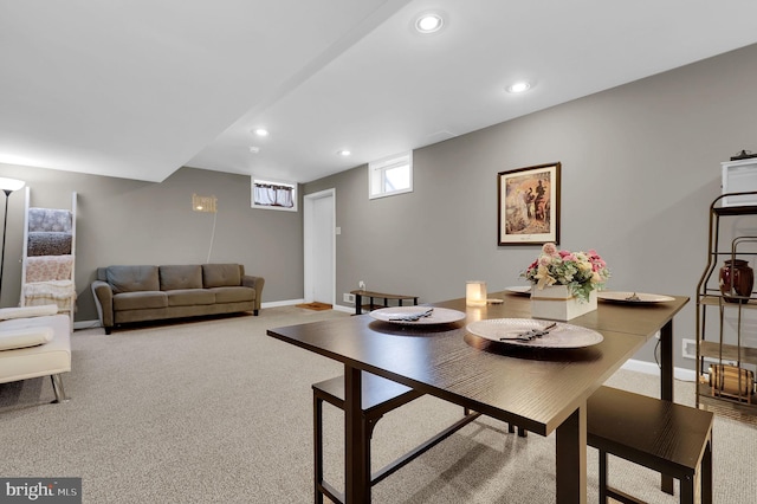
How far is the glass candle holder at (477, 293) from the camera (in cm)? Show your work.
Edges: (476, 280), (476, 307)
Physical size ≈ 11.3 cm
Size in the image = 307 - 280 = 27 px
Focal length ≈ 340 px
Depth = focal length * physical size / size in the image = 340 * 11.3 / 27 = 142.3 cm
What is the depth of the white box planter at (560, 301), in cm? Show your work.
Edges: (530, 303), (597, 303)
Physical size ≈ 22.8 cm
Size in the image = 597 - 530 = 67 px
Depth = focal length * physical size / size in the image = 340 * 22.8 / 67 = 115.7 cm
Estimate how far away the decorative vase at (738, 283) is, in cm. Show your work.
Edges: (737, 259), (737, 302)
Physical size ≈ 25.8 cm
Size in the image = 302 - 259 = 43 px
Depth = focal length * physical size / size in the image = 340 * 25.8 / 43 = 204.0 cm
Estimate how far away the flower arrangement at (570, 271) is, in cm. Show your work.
Edges: (533, 261), (605, 282)
Physical size ≈ 25.4 cm
Size in the image = sqrt((605 - 533)^2 + (282 - 261)^2) = 75 px
Depth = focal length * physical size / size in the image = 340 * 25.4 / 75 = 115.1 cm
